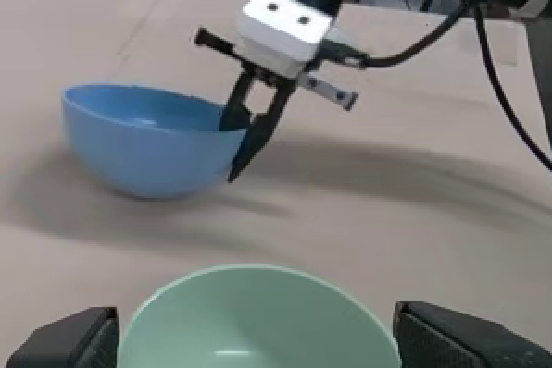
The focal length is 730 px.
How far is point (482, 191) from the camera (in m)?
0.533
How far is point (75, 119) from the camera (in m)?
0.479
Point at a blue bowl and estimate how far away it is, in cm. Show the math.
Location: (119, 132)
Endpoints: (71, 141), (239, 141)
Size in pixels = 239 - 71 = 168 px
Real size ≈ 11.2 cm
Distance from the camera = focal length * real size / size in pixels = 730 * 11.2 / 168 = 48.7 cm
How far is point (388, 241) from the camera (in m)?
0.490
